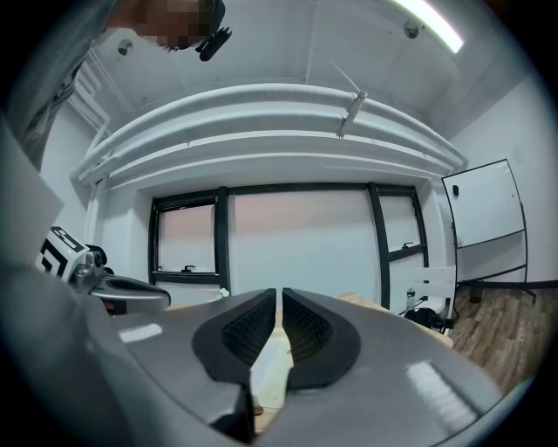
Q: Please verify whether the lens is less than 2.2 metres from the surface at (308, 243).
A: yes
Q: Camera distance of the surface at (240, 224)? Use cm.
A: 126.5 centimetres
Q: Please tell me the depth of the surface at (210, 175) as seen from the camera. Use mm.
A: 994 millimetres
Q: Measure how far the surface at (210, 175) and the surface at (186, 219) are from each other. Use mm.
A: 600 millimetres
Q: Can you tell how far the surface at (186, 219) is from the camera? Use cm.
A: 122.3 centimetres
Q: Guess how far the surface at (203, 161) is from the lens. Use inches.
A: 39.7 inches
